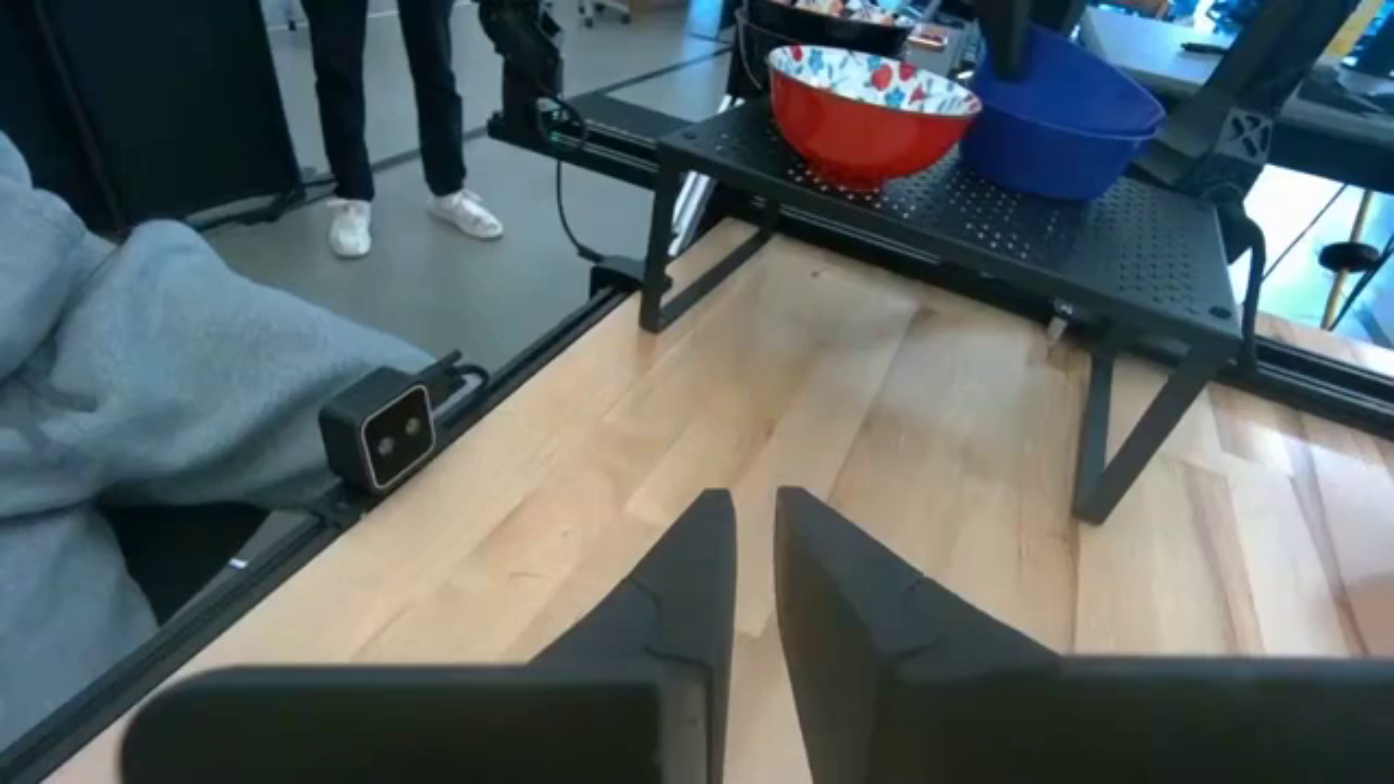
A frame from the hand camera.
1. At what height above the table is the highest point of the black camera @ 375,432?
approx. 54 mm
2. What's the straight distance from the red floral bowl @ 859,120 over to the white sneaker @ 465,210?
approx. 2171 mm
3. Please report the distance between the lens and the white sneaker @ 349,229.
approx. 2149 mm
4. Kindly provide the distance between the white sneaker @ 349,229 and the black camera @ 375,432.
approx. 2086 mm
